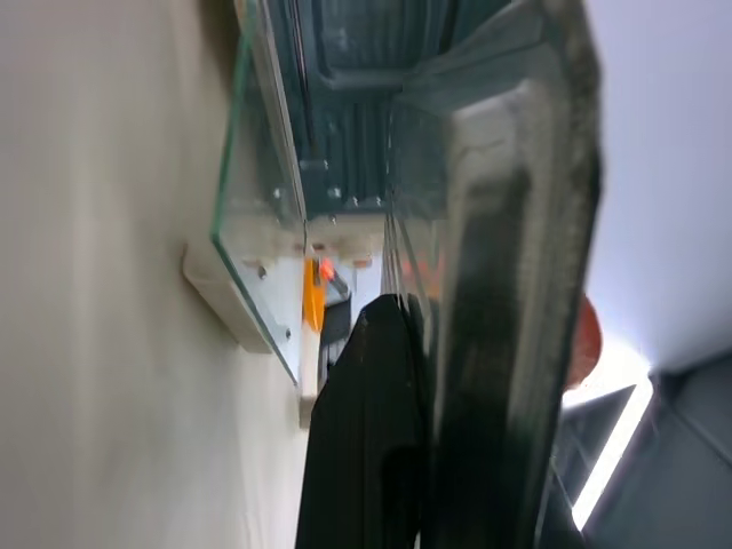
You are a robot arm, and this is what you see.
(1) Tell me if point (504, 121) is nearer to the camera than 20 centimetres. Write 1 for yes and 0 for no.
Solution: 1
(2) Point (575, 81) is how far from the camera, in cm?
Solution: 5.0
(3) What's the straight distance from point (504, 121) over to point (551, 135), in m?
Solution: 0.009
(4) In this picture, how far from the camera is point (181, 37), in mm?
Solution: 190
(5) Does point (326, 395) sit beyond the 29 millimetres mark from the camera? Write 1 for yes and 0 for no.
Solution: 1
